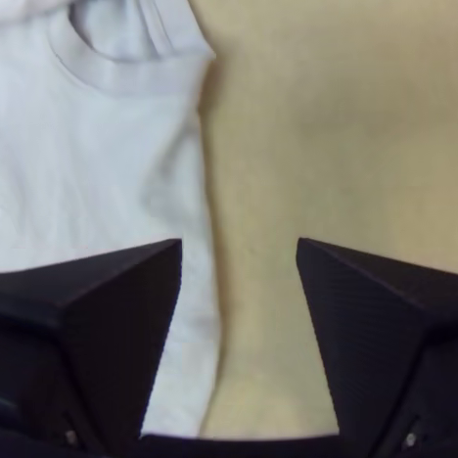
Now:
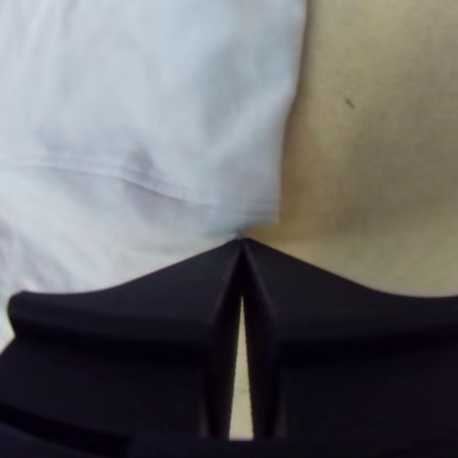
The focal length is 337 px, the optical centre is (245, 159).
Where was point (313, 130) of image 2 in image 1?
[236, 272]
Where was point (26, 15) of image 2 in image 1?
[42, 227]
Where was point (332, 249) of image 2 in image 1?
[271, 335]
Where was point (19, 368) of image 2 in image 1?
on the gripper
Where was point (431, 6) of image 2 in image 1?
[290, 173]
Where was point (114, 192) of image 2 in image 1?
hidden
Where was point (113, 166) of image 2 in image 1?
hidden
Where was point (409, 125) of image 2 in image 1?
[295, 253]
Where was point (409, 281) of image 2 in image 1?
hidden
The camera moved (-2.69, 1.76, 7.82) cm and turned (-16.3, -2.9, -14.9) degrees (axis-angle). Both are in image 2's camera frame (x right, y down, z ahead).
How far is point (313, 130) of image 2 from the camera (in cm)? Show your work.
Same point in image 1: (236, 272)
Lens distortion: too large to triangulate
Depth ≈ 10.8 cm
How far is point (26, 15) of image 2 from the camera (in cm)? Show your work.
Same point in image 1: (42, 227)
Lens distortion: too large to triangulate
Depth ≈ 10.8 cm
